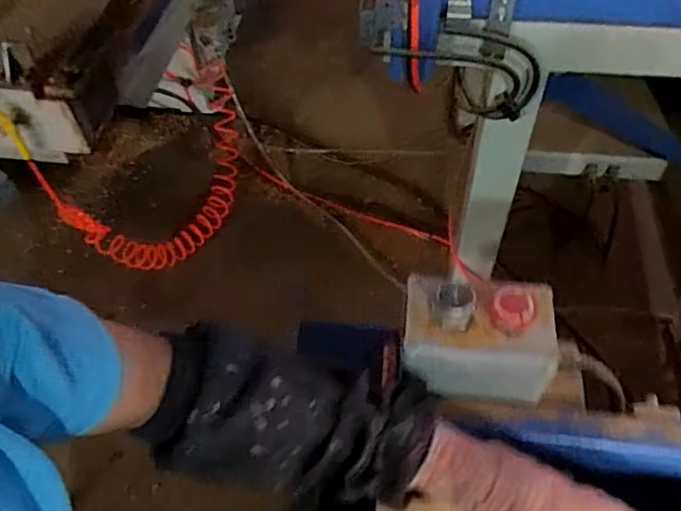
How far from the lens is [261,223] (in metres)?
1.920

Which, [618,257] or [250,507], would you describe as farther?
[618,257]

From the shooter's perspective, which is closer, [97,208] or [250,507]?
[250,507]

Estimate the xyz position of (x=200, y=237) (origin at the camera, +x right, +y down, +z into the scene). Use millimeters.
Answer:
(-447, -58, 1895)

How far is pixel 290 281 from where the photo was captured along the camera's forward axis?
187.1 centimetres

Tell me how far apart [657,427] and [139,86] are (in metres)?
1.431

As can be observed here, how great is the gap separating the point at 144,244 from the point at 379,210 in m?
0.777

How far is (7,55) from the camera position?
122.3 cm

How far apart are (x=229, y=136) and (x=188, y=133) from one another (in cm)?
21.2

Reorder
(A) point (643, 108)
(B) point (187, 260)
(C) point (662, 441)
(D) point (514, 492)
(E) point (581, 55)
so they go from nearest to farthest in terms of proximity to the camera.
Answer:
(D) point (514, 492) → (C) point (662, 441) → (E) point (581, 55) → (A) point (643, 108) → (B) point (187, 260)

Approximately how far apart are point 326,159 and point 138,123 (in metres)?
0.757

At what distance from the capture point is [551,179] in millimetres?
1721

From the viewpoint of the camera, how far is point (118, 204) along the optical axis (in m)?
2.011

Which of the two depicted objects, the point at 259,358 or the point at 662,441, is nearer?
the point at 259,358

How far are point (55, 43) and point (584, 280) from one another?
1.630 meters

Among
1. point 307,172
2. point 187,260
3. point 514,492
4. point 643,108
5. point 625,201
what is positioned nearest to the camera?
point 514,492

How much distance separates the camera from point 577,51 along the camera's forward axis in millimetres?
1027

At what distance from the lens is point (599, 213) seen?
5.599ft

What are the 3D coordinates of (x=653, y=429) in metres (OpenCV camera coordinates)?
(0.268, 0.149, 0.509)

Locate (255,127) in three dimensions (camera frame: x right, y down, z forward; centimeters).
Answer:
(-30.9, -46.4, 214.8)

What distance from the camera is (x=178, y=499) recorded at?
4.948ft

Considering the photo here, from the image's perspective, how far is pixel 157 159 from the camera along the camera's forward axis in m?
2.015

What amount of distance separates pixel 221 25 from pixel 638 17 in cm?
132.3
